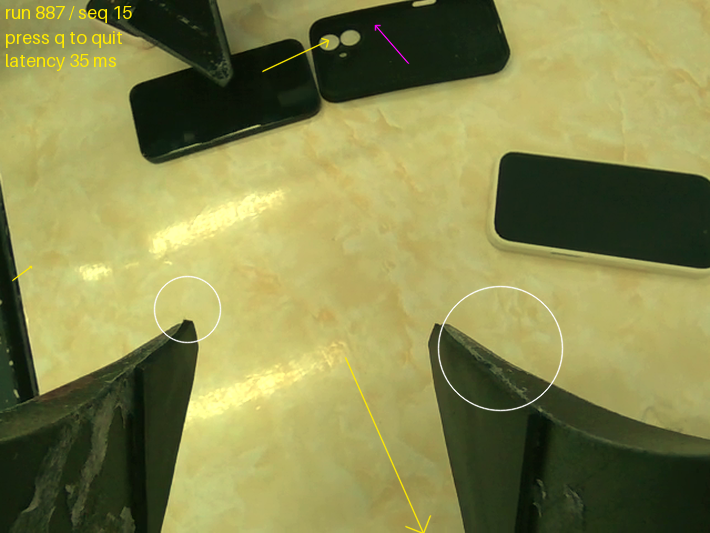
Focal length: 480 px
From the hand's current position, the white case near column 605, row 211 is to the right.
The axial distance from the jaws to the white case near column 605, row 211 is 16.1 centimetres.
